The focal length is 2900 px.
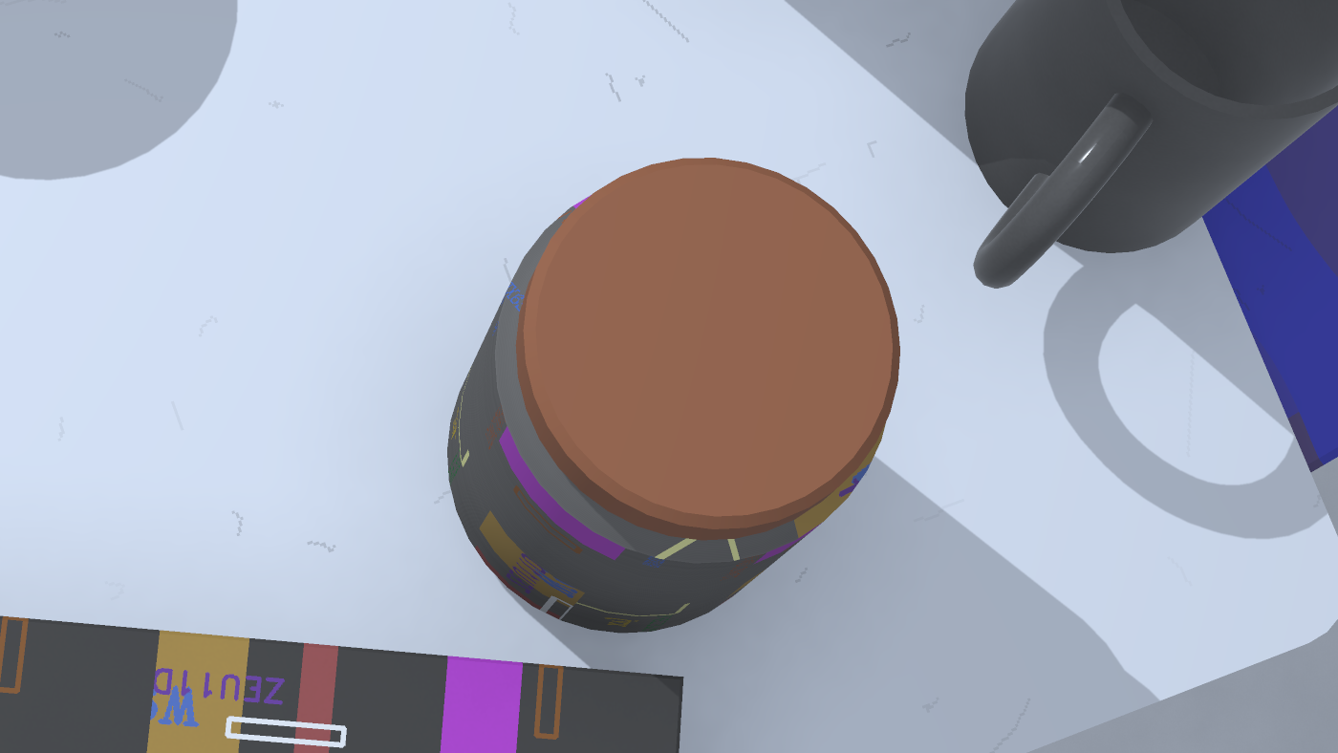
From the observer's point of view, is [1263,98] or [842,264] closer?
[842,264]

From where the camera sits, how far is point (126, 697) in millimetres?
577

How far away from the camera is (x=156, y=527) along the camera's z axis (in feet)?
2.042

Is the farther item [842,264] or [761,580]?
[761,580]

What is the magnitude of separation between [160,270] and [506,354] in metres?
0.121

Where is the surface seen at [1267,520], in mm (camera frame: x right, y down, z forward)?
(138, 33, 668)

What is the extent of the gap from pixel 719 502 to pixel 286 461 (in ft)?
0.452

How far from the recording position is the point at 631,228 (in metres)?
0.538

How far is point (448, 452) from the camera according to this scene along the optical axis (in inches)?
24.75

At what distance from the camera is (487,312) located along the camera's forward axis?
0.647m

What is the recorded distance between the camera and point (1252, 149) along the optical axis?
60.5 cm

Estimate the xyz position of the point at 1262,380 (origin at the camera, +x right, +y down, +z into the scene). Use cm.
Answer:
(13.8, 0.1, 67.6)

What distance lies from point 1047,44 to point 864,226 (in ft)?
0.233

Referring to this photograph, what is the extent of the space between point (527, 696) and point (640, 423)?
0.087m

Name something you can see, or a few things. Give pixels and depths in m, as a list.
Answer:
- mug (1136,115): 0.593 m

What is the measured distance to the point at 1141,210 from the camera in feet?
2.116

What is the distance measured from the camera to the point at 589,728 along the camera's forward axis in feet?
1.942

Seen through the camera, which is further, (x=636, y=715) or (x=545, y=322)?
(x=636, y=715)
